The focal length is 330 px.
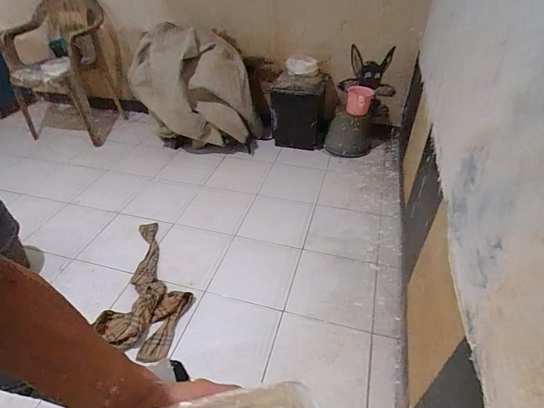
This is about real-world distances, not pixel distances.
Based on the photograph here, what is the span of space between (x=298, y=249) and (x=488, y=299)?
895 mm

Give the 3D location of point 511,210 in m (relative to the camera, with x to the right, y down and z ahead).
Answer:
(0.354, 0.010, 0.482)

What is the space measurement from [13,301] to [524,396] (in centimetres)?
59.2

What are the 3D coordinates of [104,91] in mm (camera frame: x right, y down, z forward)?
(-1112, -750, 2165)

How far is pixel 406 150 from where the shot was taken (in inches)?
68.68

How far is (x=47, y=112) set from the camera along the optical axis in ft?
6.850

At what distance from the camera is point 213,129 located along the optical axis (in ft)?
5.803

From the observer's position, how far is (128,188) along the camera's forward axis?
2.066 m

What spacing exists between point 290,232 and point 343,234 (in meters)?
0.304

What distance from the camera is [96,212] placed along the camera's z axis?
1.547 meters

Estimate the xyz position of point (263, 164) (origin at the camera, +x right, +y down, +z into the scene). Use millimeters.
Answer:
(-48, -222, 1815)

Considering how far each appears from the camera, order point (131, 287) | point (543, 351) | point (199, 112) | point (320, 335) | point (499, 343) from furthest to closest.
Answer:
1. point (199, 112)
2. point (131, 287)
3. point (320, 335)
4. point (499, 343)
5. point (543, 351)

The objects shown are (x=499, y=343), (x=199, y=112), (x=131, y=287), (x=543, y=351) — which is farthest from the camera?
(x=199, y=112)

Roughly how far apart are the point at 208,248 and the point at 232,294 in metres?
0.240

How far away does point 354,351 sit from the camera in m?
1.046

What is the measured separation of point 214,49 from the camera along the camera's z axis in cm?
164.8

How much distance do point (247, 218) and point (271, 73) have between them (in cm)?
83.2

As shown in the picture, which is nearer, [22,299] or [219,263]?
[22,299]

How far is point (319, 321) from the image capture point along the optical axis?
1.128 metres

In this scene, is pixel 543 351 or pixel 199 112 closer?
pixel 543 351

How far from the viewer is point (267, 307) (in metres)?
1.171

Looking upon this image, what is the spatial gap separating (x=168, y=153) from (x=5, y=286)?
5.548 ft

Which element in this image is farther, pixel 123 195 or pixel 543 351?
pixel 123 195
